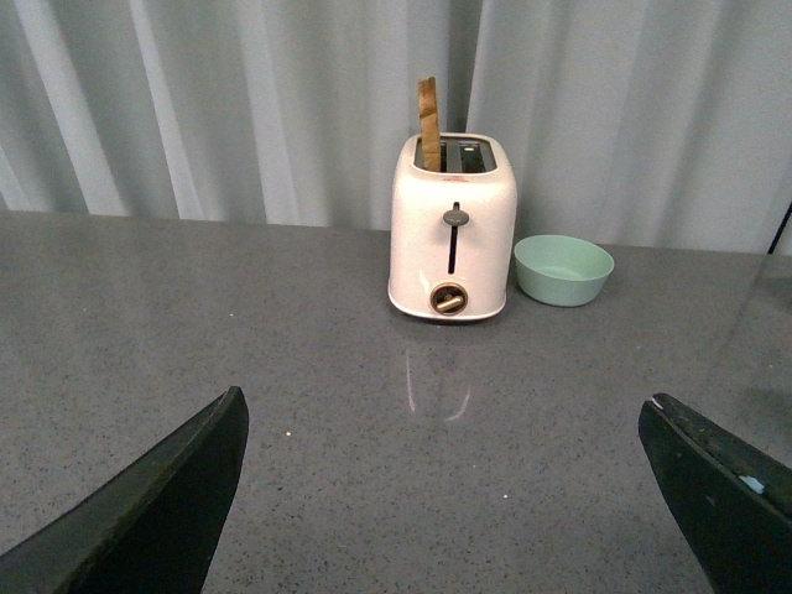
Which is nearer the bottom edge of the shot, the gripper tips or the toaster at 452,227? The gripper tips are nearer the bottom of the shot than the toaster at 452,227.
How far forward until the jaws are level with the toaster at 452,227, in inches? I'd say 14.8 inches.
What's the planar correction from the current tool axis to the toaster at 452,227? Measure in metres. Move 0.047 metres to the right and 0.106 metres down.
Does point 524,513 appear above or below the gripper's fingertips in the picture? Point 524,513 appears below the gripper's fingertips in the picture.
